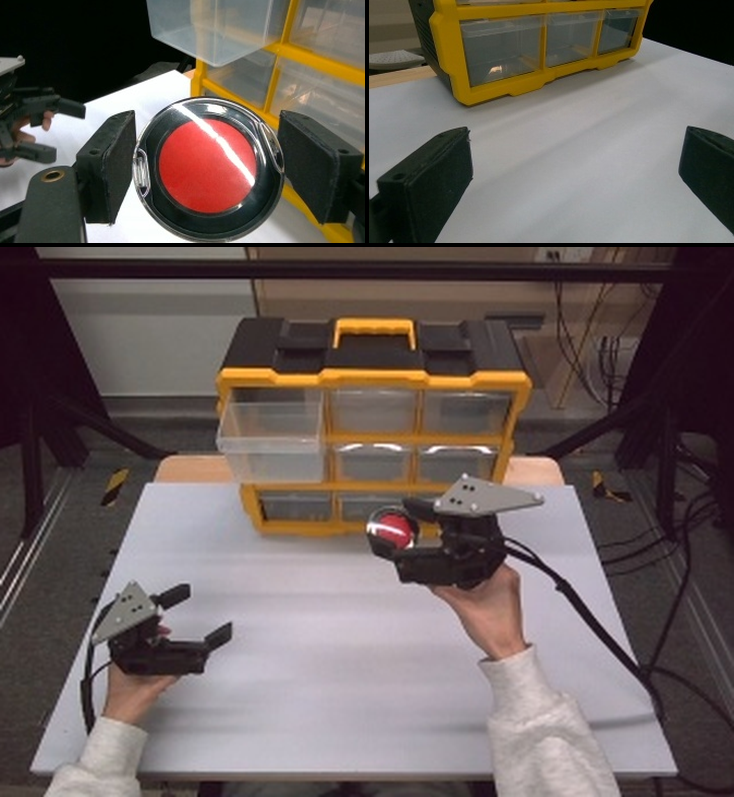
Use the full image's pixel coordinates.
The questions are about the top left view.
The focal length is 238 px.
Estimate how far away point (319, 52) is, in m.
0.233
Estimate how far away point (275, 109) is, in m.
0.301
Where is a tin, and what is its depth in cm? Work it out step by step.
Position in the image: (207, 166)
Edges: (133, 169), (283, 169)
Apparent span = 283 − 133 = 150 px
Physical span ≈ 5.2 cm
Depth = focal length × physical span / apparent span = 238 × 5.2 / 150 = 8.3 cm
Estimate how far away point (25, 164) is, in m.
0.400
